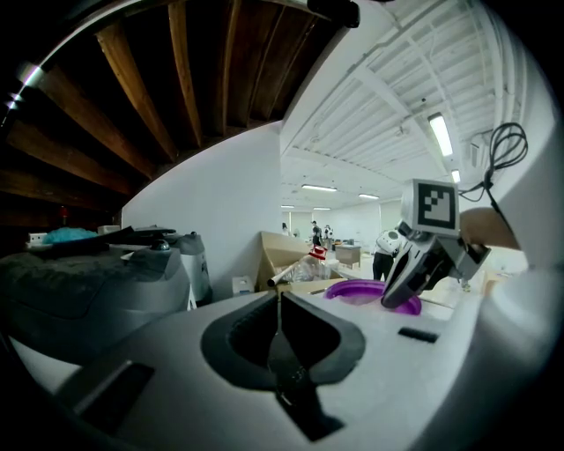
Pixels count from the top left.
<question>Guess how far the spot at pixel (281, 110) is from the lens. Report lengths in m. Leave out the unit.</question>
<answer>1.30</answer>
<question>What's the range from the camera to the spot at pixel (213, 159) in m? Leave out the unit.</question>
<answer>1.16</answer>
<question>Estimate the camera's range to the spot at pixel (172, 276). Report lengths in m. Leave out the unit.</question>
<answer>0.21</answer>
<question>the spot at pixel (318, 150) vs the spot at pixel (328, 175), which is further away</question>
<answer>spot at pixel (328, 175)</answer>
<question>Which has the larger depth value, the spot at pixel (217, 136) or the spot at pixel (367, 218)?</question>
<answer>spot at pixel (367, 218)</answer>
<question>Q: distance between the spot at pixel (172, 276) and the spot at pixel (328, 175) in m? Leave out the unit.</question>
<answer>3.74</answer>
